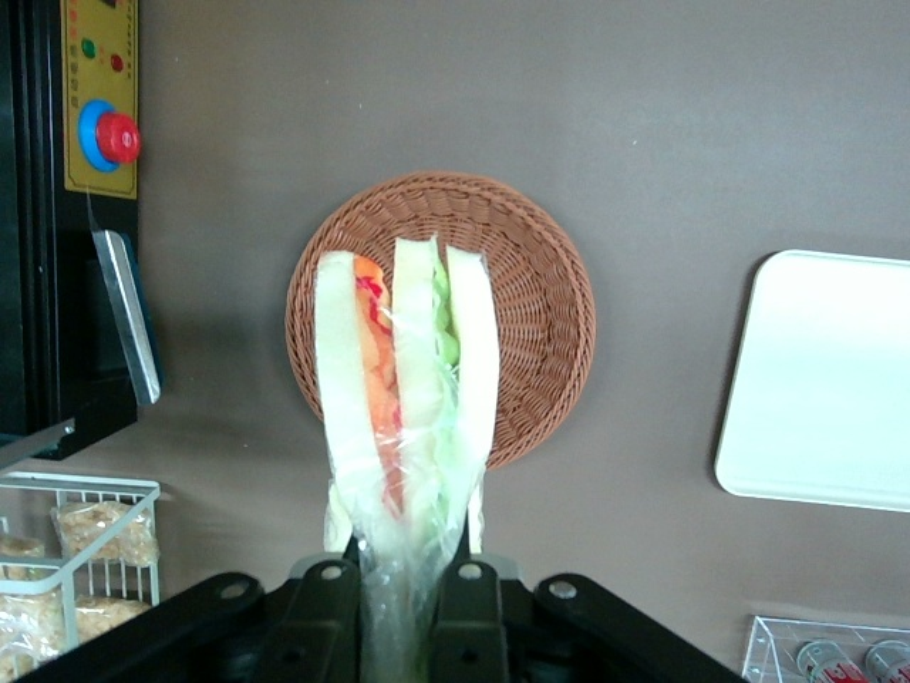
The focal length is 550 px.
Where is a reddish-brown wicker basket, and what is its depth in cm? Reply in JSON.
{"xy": [548, 293], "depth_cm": 54.4}
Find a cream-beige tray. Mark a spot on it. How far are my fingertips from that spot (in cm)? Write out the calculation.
Where the fingertips would meet: pixel (417, 525), depth ~ 16.3 cm
Cream-beige tray: pixel (825, 383), depth ~ 57.2 cm
Forward = object depth - fingertip depth = 57.2 - 16.3 = 40.9 cm
Right of the fingertips ~ 39.5 cm
Down from the fingertips ~ -1.7 cm
Total distance = sqrt(forward**2 + right**2 + down**2) = sqrt(40.9**2 + 39.5**2 + (-1.7)**2) = 56.9 cm
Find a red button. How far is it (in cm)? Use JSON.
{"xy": [108, 134], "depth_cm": 45.7}
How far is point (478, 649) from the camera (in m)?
0.086
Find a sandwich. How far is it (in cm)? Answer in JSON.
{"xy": [405, 383], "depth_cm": 14.6}
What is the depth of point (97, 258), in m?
0.484
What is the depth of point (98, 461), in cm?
61.6
